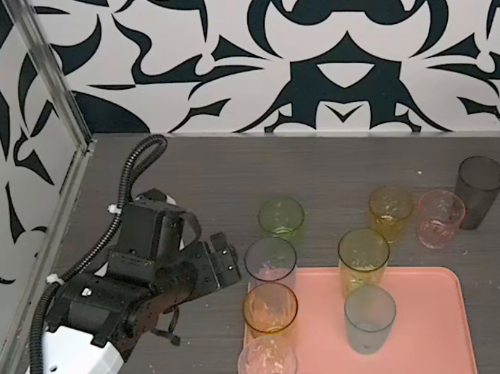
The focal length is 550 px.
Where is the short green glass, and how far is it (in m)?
(277, 216), 1.024 m
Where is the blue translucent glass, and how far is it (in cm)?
(266, 257), 88.1 cm
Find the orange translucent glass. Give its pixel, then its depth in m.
(267, 310), 0.884 m
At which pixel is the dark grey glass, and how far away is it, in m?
(481, 178), 0.991 m
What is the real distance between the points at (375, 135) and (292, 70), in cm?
25.6
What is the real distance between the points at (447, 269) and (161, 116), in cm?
71.2
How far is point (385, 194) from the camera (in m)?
1.023
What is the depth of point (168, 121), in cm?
126.3
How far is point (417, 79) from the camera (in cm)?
117.8
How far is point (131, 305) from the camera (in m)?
0.506
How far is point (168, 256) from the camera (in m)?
0.584
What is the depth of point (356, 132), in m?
1.275
